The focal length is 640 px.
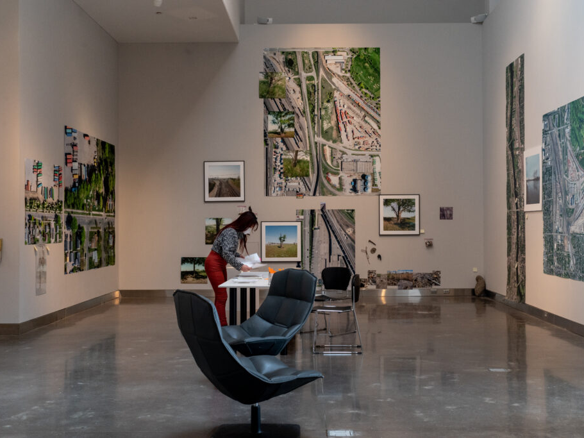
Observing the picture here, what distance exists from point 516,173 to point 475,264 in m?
2.47

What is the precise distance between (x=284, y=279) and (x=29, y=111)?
4901mm

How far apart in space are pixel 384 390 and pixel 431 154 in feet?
25.2

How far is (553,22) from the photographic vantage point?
8623 mm

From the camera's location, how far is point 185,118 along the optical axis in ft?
40.1

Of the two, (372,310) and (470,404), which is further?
(372,310)

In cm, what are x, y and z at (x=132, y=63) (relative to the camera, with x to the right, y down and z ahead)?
(-307, -298, 1231)

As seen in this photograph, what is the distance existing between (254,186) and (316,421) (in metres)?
8.06

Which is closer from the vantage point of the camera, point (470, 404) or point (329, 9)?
point (470, 404)

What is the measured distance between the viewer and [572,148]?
312 inches

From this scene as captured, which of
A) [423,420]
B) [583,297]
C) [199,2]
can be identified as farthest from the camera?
[199,2]

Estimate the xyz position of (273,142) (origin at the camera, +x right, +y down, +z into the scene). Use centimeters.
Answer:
(-35, -145, 1210)

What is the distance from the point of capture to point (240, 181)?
39.7ft

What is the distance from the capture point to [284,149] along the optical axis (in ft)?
39.7

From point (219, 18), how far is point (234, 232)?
504cm

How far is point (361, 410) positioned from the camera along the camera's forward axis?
457 centimetres

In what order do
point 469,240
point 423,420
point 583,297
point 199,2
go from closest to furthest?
point 423,420
point 583,297
point 199,2
point 469,240

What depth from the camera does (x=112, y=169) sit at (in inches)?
467

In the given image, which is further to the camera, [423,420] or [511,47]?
[511,47]

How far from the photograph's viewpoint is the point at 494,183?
11365mm

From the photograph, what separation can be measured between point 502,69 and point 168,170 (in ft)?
20.8

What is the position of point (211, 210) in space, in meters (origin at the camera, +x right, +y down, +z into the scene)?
(-1.52, -0.16, 12.14)

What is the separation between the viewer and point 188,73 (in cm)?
1223
